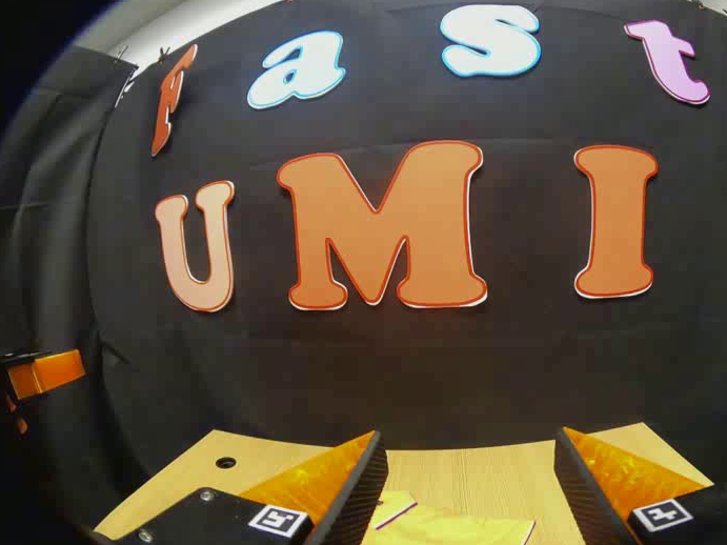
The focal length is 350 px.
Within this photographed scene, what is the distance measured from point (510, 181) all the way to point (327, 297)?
389 millimetres

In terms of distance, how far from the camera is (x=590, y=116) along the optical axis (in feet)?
1.448

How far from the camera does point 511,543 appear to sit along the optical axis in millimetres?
290

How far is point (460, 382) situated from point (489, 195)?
383 mm

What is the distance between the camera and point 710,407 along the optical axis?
15.85 inches

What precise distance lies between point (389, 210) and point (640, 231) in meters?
0.445

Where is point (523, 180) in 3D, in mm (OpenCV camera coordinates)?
(254, -178, 492)

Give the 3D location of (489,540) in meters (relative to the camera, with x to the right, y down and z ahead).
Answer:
(0.139, 0.434, 0.311)

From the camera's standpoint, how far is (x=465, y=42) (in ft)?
1.614

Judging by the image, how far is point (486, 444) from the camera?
57.7 centimetres

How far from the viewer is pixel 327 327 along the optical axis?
0.619 metres

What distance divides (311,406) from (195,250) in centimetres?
44.9

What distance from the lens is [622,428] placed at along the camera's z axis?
0.485 meters

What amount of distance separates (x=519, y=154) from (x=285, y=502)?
1.911 feet

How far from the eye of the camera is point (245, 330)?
67.2 centimetres

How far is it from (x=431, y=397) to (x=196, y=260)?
1.923 ft

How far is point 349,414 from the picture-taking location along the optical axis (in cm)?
64.5

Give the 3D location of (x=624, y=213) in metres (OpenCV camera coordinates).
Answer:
(0.435, -0.126, 0.443)

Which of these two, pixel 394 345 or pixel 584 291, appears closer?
pixel 584 291

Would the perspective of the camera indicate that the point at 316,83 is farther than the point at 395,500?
Yes
